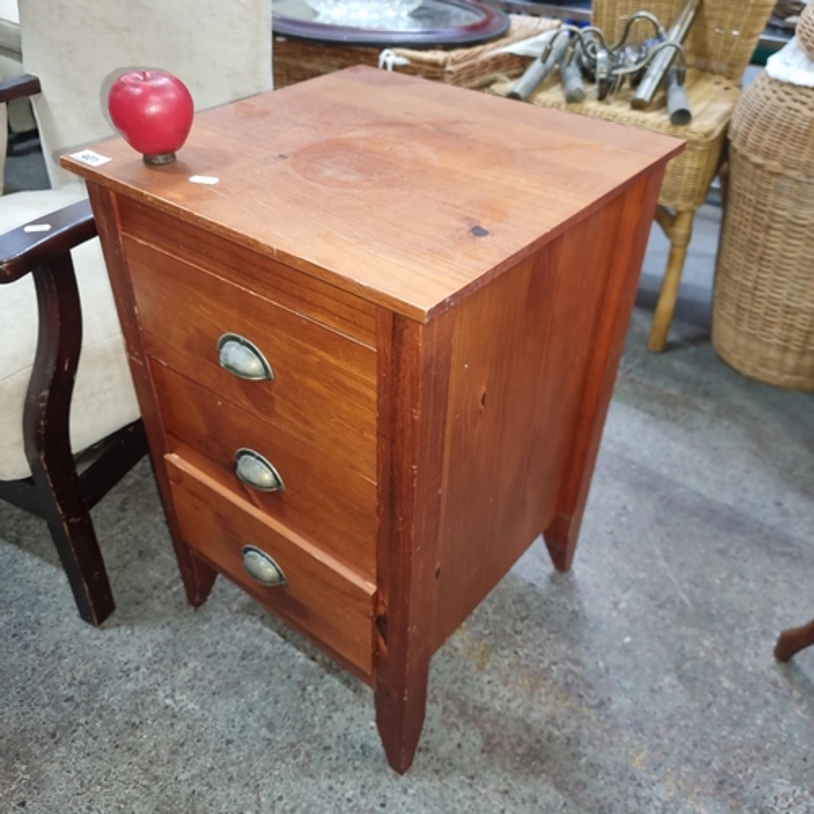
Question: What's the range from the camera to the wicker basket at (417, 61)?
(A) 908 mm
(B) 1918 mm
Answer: (B) 1918 mm

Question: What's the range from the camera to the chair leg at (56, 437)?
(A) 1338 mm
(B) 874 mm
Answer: (A) 1338 mm

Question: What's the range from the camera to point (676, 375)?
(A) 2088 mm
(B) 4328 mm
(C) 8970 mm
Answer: (A) 2088 mm

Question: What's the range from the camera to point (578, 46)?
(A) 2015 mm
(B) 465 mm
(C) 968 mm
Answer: (A) 2015 mm

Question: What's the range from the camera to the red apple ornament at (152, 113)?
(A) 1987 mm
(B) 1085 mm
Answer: (B) 1085 mm

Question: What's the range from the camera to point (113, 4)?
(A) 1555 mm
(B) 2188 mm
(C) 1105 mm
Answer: (A) 1555 mm

